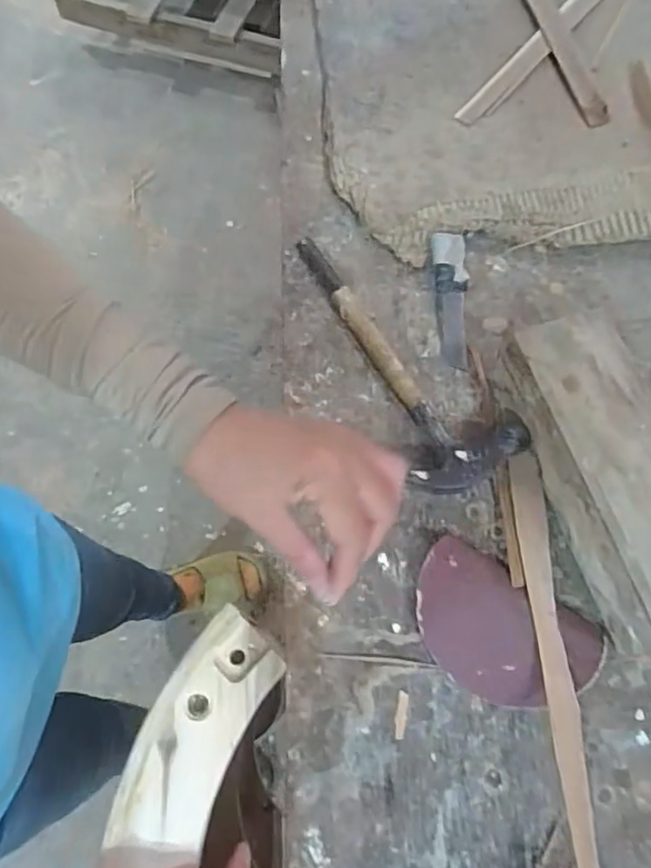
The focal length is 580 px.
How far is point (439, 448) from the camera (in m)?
0.426
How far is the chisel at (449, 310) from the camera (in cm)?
45.5
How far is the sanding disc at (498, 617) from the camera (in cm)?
37.0
